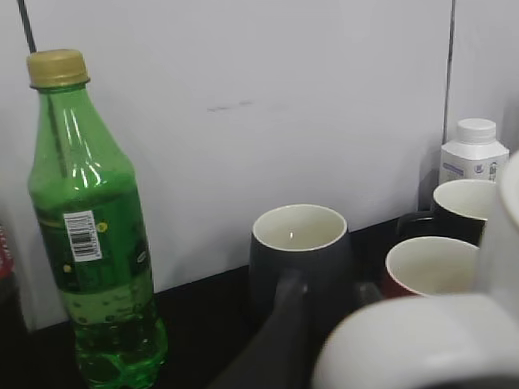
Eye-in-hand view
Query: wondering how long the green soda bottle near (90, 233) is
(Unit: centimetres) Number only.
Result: 22.6
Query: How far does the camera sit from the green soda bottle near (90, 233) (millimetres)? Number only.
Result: 298
